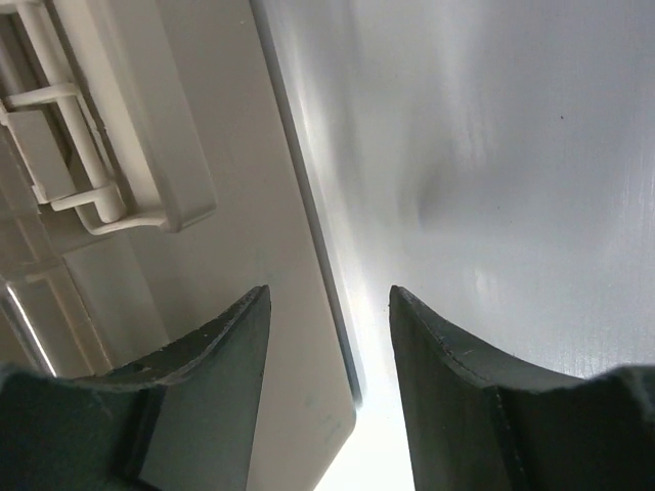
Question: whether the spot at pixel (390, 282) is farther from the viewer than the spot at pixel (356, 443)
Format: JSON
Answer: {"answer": false}

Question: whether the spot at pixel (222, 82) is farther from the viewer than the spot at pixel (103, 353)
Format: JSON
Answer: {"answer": true}

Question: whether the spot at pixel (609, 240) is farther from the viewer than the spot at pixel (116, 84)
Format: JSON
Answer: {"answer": true}

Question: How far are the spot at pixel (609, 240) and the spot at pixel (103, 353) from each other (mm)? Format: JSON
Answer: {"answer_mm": 148}

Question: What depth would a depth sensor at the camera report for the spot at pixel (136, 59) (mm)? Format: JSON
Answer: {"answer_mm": 91}

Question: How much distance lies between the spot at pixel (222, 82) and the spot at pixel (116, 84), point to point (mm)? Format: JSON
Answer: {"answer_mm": 53}

